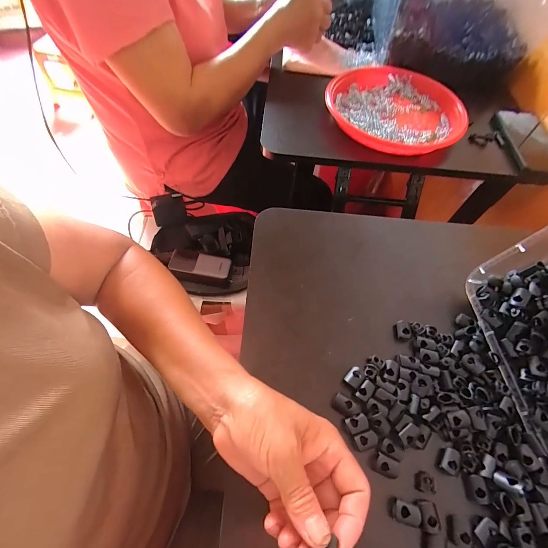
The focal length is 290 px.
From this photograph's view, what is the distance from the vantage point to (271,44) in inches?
22.12

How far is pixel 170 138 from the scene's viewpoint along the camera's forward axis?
59.4cm

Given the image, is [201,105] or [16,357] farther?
[201,105]

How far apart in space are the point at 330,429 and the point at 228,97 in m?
0.605

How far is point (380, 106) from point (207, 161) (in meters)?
0.380

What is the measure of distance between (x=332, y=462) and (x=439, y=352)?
6.88 inches

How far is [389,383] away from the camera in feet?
0.932

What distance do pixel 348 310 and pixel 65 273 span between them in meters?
0.284

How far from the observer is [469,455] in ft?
0.838

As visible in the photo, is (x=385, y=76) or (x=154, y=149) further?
(x=154, y=149)

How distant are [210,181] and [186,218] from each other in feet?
0.343

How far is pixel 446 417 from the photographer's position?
267mm

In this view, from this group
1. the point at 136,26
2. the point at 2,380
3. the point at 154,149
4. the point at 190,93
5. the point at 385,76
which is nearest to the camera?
the point at 2,380

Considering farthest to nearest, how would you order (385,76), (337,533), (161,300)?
(385,76) > (161,300) > (337,533)

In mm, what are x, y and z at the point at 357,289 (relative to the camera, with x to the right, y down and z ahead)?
(99, 18, 345)

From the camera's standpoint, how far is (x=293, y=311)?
327 mm

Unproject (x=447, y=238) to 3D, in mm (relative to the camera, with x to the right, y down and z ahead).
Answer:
(231, -48, 388)

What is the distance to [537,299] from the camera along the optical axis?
0.970 feet

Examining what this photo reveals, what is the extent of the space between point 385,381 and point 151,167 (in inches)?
26.38

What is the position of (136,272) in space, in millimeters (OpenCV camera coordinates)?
(-134, -1, 283)

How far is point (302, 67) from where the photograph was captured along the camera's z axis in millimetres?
581

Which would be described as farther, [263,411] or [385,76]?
[385,76]

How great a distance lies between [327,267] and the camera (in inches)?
13.83
